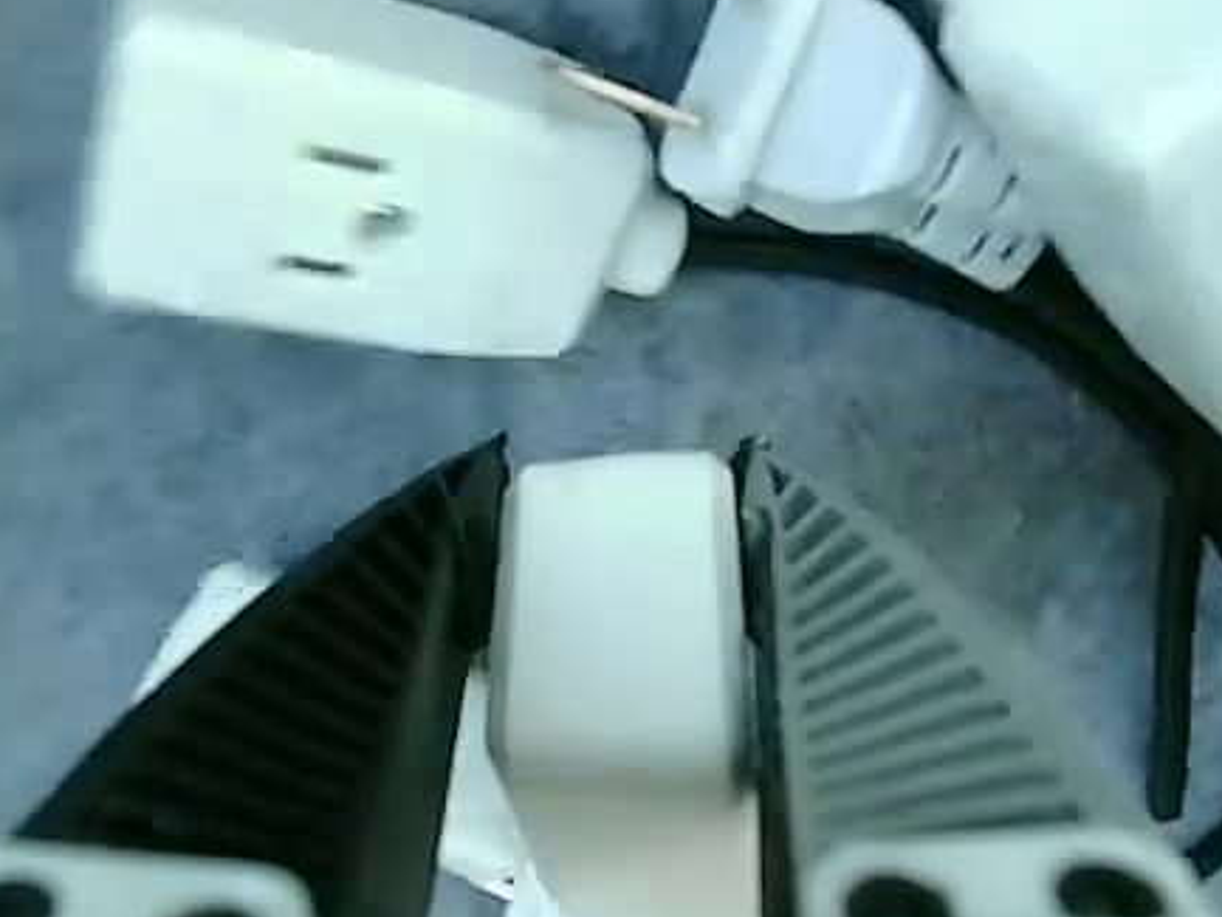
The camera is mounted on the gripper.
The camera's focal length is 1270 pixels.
The true width of the smaller outlet block at (340, 176) is 3.2 centimetres.
Between the smaller outlet block at (340, 176) and the larger outlet block at (1169, 35), the one closer to the camera is the larger outlet block.
Taking depth into account, the larger outlet block at (1169, 35) and the smaller outlet block at (340, 176) are 6.6 centimetres apart.
